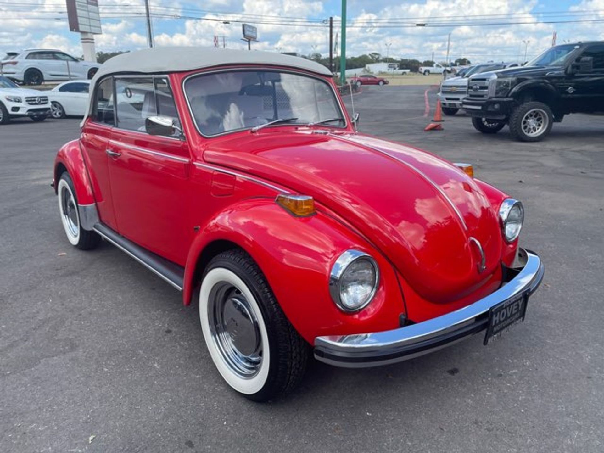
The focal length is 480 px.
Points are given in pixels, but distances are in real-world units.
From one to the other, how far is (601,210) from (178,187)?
526 centimetres

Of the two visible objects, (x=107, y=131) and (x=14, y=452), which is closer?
(x=14, y=452)

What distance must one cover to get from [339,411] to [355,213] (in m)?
1.06

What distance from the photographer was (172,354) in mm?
3059

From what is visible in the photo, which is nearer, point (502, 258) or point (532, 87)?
point (502, 258)

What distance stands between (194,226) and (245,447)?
1.41 m

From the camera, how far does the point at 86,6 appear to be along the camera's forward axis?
106 ft

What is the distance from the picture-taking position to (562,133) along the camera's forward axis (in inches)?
505

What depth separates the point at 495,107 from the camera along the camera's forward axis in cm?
1116

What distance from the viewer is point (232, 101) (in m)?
3.37

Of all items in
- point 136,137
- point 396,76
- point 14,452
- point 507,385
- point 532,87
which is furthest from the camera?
point 396,76

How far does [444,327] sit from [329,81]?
8.39ft

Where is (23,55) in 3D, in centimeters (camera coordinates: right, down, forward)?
(-1428, -877, 2441)

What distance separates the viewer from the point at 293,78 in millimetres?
3742

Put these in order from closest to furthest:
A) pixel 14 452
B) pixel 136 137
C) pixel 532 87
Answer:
pixel 14 452 → pixel 136 137 → pixel 532 87

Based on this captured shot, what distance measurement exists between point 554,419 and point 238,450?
1600mm

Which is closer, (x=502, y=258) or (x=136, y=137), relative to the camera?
(x=502, y=258)

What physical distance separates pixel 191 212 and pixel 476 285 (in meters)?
1.80

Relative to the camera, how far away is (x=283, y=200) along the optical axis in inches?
97.3

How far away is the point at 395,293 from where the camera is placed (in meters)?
2.32

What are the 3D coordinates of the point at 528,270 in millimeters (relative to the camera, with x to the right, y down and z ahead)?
(1326, 258, 2781)

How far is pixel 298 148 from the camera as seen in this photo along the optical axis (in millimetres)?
3033

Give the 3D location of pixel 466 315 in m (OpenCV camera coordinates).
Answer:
(0.80, 0.43, 2.32)
